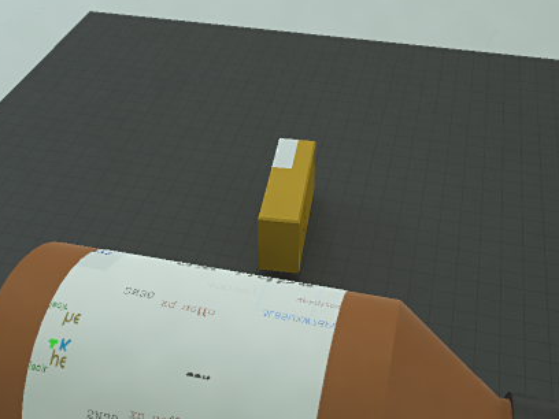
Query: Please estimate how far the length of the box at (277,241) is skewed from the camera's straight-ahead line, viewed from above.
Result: ~9 degrees.
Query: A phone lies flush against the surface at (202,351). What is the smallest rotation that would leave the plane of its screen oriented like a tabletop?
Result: ~19 degrees.
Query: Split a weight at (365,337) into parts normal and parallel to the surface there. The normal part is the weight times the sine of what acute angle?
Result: ~89 degrees.
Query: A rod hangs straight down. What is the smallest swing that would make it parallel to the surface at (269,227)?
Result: ~1 degree.
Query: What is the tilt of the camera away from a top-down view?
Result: ~50 degrees.
